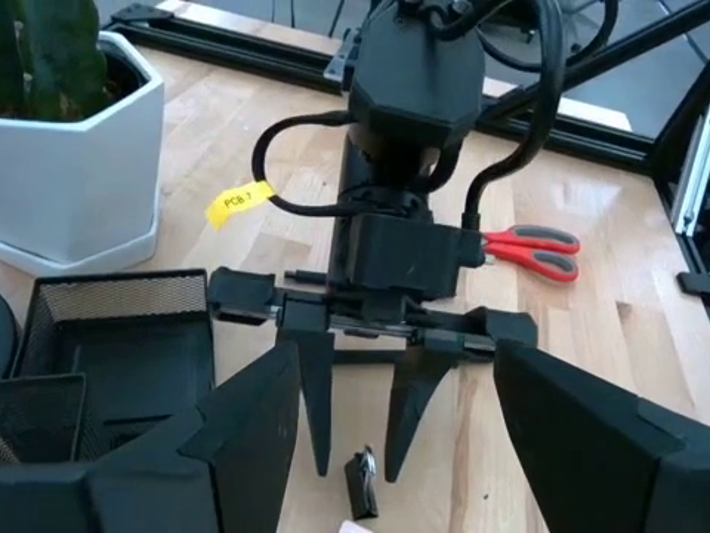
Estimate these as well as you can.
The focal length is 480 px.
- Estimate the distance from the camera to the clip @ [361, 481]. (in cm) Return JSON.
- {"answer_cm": 28.2}
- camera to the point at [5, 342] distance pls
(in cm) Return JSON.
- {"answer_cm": 28.6}
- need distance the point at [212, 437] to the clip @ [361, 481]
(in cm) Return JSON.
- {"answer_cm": 24.3}
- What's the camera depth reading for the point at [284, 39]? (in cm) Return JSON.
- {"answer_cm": 69.5}
